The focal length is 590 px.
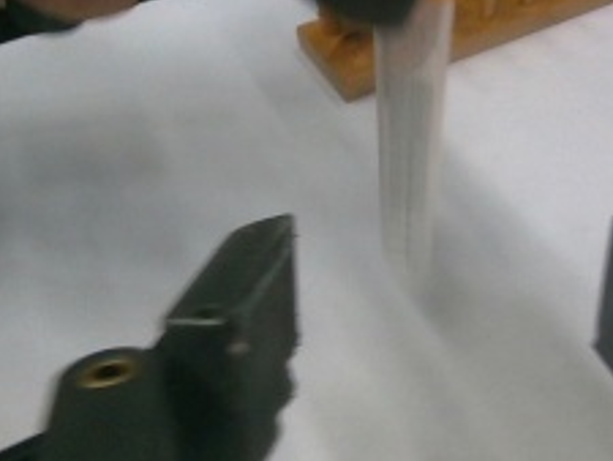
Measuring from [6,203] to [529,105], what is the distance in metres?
0.283

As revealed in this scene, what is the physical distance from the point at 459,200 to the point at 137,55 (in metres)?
0.236

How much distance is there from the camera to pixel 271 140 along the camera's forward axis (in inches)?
13.01

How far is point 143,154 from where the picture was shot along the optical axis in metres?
0.336

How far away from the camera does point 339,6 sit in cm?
10.6

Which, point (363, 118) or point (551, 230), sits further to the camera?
point (363, 118)

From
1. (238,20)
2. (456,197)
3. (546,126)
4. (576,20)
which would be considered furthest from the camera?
(238,20)

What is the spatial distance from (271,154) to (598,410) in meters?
0.202

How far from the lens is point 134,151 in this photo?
1.111 feet

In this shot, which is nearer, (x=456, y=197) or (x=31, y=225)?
(x=456, y=197)

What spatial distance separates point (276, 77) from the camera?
366mm

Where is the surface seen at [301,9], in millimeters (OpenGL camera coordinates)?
(-3, 153, -413)

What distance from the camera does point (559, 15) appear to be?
1.188ft

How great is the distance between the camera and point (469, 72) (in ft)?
1.139

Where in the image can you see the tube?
(415, 135)

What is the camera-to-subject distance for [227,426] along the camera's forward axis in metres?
0.075

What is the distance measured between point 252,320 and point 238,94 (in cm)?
30.2

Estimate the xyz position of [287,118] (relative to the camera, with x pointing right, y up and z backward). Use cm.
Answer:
(-1.0, 6.3, -34.0)
